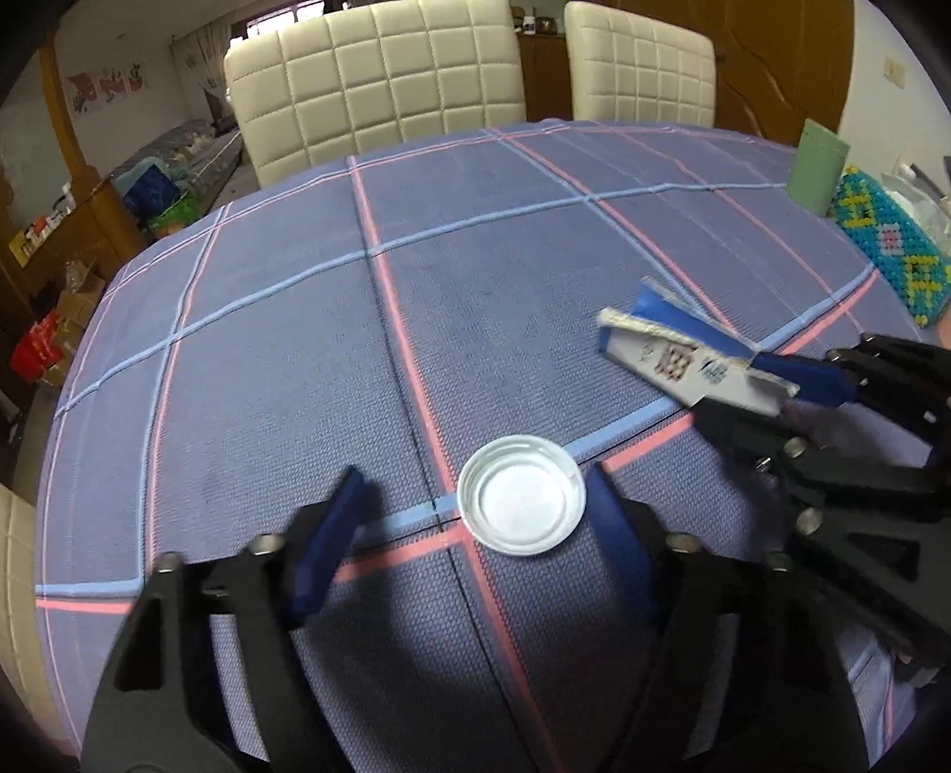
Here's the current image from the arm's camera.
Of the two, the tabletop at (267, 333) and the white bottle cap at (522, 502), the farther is the tabletop.
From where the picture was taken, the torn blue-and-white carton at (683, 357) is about 5 inches away.
